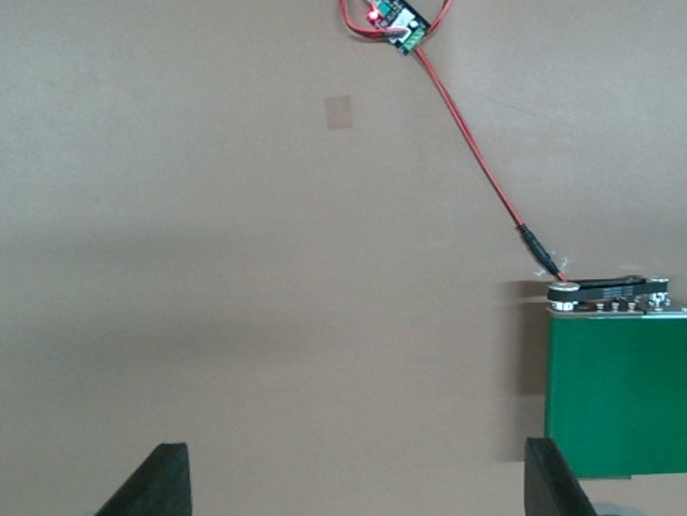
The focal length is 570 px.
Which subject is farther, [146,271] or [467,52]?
[146,271]

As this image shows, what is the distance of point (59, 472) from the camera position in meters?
0.59

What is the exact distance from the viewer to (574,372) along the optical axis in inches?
19.21

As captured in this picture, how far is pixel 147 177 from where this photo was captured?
535 millimetres

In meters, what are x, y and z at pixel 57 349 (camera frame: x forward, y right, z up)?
(0.566, -0.269, -0.086)

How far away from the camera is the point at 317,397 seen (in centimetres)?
56.8

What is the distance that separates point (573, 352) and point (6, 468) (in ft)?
1.80

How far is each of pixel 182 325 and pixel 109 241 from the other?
0.10 meters

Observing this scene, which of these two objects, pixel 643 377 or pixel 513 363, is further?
pixel 513 363

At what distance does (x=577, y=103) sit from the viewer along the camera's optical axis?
510mm

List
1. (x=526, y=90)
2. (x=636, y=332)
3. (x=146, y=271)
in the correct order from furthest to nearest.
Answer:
(x=146, y=271) > (x=526, y=90) > (x=636, y=332)

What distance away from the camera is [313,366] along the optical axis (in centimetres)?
56.3

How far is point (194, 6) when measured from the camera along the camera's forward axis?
0.51 m

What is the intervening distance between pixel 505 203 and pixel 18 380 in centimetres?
49.3

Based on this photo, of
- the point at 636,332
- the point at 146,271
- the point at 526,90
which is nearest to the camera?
the point at 636,332

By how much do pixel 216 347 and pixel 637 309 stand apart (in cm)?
39.3

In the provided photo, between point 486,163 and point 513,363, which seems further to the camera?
point 513,363

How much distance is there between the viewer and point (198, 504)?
591mm

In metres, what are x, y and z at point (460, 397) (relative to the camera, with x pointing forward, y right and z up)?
(0.565, 0.117, -0.139)

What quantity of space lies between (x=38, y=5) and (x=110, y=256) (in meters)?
0.23

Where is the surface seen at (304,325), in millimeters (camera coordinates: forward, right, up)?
(556, -36, -65)

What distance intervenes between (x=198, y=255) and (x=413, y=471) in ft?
0.99

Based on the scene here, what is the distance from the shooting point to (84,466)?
0.59m
